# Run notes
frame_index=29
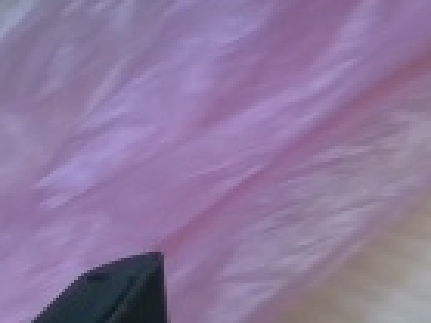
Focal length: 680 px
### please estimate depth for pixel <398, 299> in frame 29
14.0 cm

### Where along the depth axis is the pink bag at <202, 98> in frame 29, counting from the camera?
19.3 cm

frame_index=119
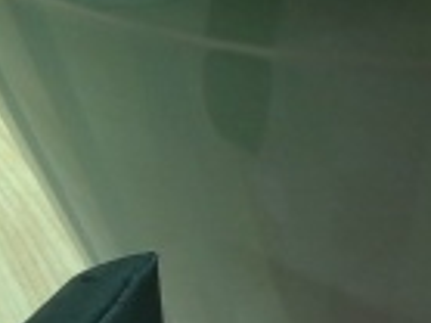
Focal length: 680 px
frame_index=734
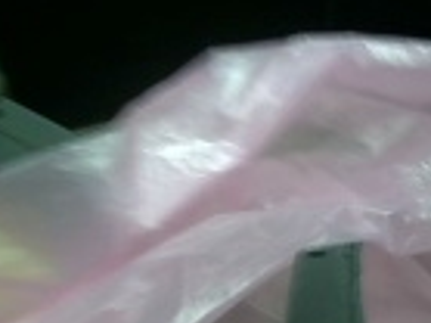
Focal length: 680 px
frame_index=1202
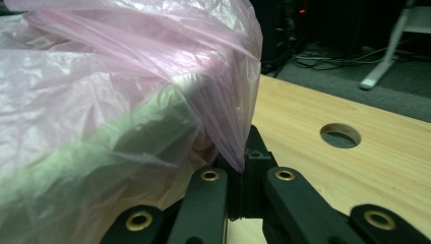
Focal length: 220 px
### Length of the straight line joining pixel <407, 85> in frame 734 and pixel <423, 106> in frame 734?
0.5 cm

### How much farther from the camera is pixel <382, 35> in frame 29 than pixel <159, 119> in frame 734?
5.1 cm

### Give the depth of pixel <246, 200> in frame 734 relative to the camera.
13.3 cm

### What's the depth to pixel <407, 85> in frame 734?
13.4 cm

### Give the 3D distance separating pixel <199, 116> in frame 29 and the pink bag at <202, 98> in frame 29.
0.7 cm

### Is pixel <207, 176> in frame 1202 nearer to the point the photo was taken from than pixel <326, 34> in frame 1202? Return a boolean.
true

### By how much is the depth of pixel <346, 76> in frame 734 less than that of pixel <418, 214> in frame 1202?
7.4 cm

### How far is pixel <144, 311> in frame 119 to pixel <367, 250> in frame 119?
4.5 cm

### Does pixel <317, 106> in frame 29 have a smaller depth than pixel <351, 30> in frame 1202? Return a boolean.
true

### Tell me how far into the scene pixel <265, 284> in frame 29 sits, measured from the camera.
15.0 cm

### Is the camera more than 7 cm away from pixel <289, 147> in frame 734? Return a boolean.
true

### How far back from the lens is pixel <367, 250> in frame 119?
11.8 cm

